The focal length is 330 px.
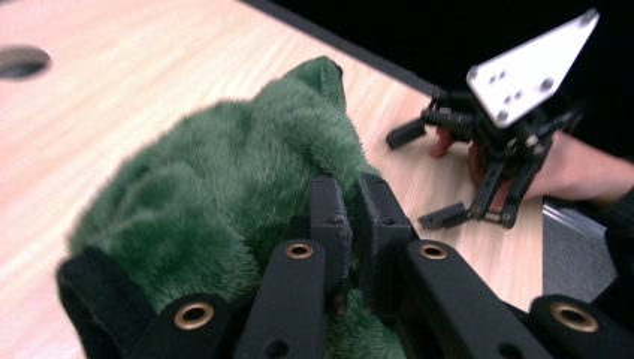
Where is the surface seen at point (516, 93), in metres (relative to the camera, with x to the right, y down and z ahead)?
(0.139, -0.060, 0.224)

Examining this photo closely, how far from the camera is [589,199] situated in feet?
1.02

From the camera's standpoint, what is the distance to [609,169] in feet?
0.96

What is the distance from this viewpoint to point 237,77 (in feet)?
1.16

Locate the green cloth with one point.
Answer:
(226, 180)

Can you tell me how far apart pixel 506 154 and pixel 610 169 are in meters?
0.12

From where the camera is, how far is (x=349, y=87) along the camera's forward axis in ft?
1.28

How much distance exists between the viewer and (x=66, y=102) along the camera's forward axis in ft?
0.93

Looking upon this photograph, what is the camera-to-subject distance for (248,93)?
342 millimetres

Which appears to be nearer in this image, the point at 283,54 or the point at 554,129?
the point at 554,129

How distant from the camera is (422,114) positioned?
12.56 inches

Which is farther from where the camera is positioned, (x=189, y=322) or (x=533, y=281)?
(x=533, y=281)

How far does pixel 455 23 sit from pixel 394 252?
94.1 cm

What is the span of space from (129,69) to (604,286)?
1581 millimetres

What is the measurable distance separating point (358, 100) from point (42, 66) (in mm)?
317

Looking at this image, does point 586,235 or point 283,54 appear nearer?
point 283,54

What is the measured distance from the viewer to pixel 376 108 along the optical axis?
379 mm

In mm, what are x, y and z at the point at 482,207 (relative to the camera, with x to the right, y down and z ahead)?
(132, 22, 259)
